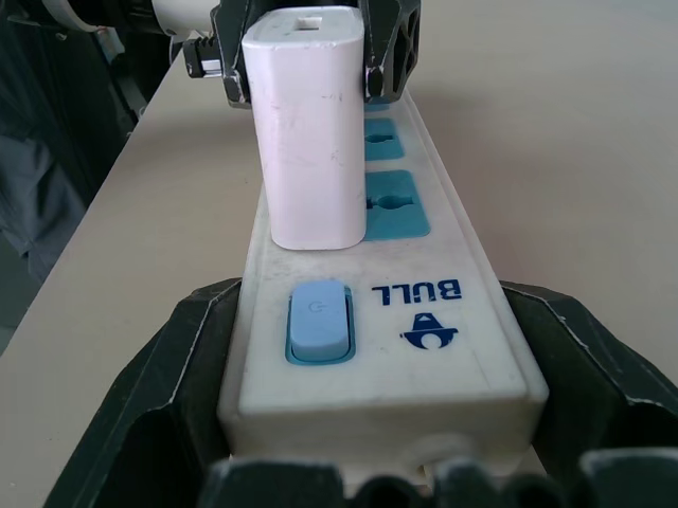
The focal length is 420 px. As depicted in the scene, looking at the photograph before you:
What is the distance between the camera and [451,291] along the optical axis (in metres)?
0.084

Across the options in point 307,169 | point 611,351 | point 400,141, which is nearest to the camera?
point 611,351

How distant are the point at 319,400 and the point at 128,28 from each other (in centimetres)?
26.5

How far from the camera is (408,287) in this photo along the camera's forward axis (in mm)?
86

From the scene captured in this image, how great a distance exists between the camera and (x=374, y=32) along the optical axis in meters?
0.089

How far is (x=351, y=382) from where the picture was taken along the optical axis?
7.1cm

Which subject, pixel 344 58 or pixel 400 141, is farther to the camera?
pixel 400 141

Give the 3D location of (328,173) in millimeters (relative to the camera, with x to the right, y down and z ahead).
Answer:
(-1, -17, 86)

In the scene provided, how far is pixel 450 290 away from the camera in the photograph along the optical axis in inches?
3.33

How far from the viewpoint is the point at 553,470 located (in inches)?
2.70

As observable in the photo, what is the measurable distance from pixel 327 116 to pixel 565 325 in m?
0.056

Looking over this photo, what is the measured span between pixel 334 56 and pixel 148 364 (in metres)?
0.061

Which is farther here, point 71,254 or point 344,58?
point 71,254

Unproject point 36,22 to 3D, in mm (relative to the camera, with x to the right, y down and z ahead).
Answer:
(-177, -138, 247)

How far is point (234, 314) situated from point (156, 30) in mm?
227

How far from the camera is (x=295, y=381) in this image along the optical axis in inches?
2.80

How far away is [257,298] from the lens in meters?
0.087

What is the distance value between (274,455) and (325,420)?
13 mm

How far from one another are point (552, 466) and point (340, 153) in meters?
0.068

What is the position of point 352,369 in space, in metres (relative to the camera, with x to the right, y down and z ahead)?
(0.003, 0.020, 0.073)

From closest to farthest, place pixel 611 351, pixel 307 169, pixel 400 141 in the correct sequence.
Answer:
pixel 611 351, pixel 307 169, pixel 400 141

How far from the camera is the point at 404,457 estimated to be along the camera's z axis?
2.95 inches

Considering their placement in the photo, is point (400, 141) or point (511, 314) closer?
point (511, 314)
